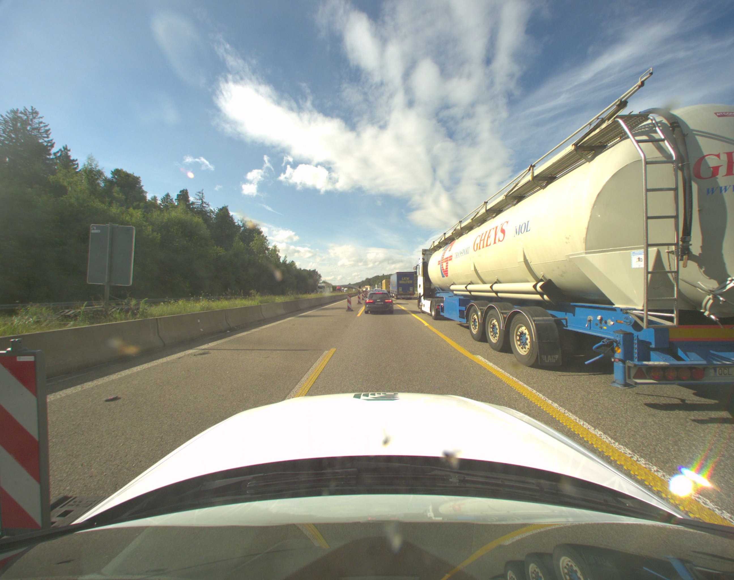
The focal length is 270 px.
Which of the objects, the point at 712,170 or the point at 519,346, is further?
the point at 519,346

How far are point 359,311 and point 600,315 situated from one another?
1548 centimetres

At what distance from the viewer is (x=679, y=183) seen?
303 centimetres

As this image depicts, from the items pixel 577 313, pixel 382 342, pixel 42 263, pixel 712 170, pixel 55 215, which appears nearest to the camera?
pixel 712 170

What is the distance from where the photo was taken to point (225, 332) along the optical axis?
10491 mm

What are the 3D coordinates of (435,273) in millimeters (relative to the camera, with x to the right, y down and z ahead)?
(3026, -720, 13101)

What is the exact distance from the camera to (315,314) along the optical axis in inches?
692

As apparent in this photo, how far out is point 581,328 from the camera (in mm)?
4651

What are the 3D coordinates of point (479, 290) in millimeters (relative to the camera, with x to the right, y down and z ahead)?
(3159, 77, 8071)

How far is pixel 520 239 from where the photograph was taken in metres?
5.31

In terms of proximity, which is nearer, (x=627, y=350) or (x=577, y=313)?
(x=627, y=350)

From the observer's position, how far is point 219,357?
20.9ft

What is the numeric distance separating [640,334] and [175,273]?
48407 millimetres

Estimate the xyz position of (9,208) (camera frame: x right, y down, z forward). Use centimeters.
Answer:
(-2711, -592, 2055)

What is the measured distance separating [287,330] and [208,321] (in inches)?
110

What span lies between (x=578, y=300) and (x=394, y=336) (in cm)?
506

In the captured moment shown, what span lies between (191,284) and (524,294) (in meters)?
49.7

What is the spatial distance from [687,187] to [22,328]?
400 inches

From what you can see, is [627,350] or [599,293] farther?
[599,293]

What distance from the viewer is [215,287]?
1837 inches

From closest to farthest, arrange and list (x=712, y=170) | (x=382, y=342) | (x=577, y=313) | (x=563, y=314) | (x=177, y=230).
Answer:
(x=712, y=170) < (x=577, y=313) < (x=563, y=314) < (x=382, y=342) < (x=177, y=230)

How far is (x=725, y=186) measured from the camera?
289 centimetres

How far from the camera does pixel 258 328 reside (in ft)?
36.5
